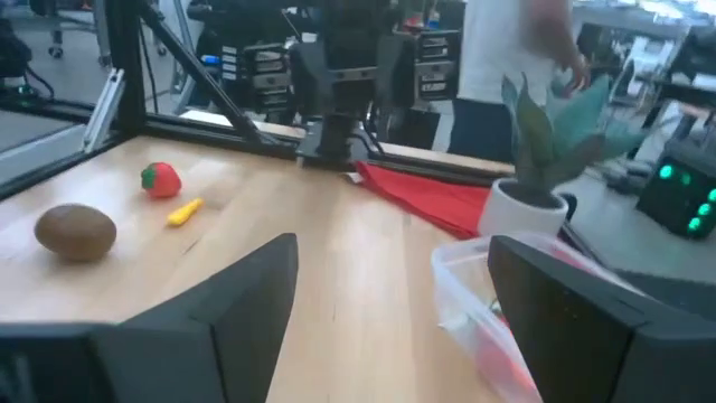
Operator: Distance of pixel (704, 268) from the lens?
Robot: about 2239 millimeters
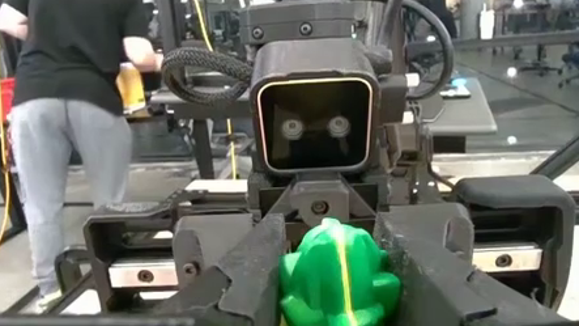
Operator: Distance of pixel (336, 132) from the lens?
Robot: about 162 millimeters
